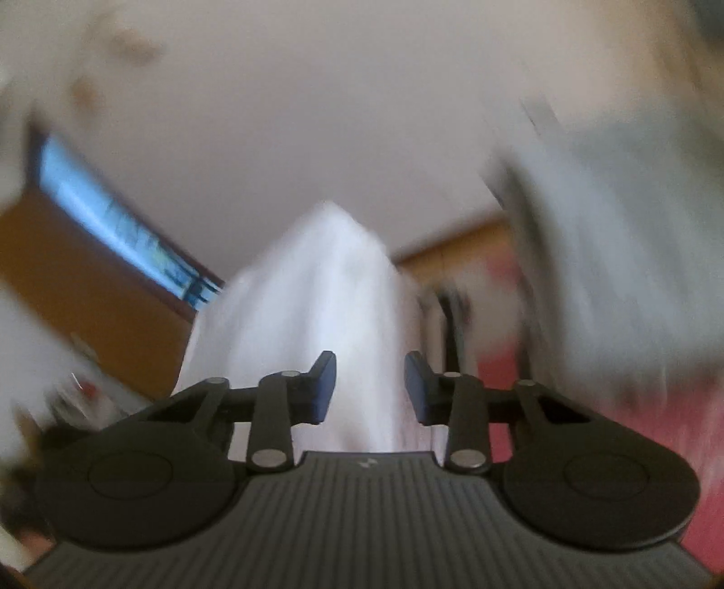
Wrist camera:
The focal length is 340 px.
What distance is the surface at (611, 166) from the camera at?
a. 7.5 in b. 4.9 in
a
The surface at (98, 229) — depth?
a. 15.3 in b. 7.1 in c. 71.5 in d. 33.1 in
c
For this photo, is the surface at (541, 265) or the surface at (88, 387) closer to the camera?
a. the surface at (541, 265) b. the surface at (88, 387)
a
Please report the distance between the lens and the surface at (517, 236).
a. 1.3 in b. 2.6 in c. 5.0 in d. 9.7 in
d
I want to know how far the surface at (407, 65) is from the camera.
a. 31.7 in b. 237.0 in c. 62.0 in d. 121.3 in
a
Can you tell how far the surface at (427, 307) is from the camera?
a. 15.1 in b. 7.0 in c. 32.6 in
a
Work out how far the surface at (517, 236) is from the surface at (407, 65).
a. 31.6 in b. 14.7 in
a
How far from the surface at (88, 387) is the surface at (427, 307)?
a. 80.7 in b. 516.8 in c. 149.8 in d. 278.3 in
a
